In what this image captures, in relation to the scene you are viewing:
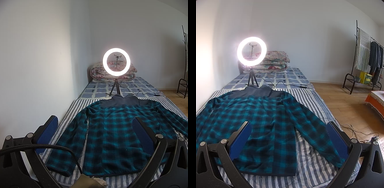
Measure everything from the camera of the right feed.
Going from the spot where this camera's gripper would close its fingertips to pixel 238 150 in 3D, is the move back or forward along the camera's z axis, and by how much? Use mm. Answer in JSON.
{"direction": "back", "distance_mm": 62}

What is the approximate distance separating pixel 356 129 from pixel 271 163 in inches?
39.37

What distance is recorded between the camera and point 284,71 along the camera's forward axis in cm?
143.1

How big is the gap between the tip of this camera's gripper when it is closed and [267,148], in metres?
0.258

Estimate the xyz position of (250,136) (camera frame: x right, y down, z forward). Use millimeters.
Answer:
(-178, 193, 343)

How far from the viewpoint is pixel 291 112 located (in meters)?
0.504

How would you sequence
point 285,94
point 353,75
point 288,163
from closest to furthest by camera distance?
1. point 288,163
2. point 285,94
3. point 353,75

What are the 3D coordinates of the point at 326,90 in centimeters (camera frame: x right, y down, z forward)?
(70.0, -6.7, 162.4)

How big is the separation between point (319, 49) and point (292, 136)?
183.3 cm

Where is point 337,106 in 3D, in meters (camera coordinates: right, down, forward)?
(0.698, 0.175, 1.170)

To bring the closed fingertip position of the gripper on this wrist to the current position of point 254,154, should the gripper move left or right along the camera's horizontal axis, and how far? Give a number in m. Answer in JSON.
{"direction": "left", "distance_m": 0.135}

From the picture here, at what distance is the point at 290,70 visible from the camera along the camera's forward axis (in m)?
1.559

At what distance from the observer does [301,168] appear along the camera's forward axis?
0.241 meters

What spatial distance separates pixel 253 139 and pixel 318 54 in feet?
6.240

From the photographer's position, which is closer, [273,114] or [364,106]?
[273,114]

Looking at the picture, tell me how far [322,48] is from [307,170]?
2.010 m

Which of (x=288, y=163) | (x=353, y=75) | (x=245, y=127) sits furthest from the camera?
(x=353, y=75)

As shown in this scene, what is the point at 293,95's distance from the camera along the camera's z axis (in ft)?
2.390

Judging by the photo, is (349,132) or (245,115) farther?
(349,132)

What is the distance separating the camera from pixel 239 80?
1036 millimetres

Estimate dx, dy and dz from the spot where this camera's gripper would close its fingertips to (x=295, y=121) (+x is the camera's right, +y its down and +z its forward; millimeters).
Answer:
(32, 101, 318)

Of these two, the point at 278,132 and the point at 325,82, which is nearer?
the point at 278,132

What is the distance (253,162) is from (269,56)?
1.264 m

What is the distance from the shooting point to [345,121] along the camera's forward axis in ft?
2.890

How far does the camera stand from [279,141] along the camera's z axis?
0.338m

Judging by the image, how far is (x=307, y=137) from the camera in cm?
36.4

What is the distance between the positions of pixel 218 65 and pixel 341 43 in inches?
91.41
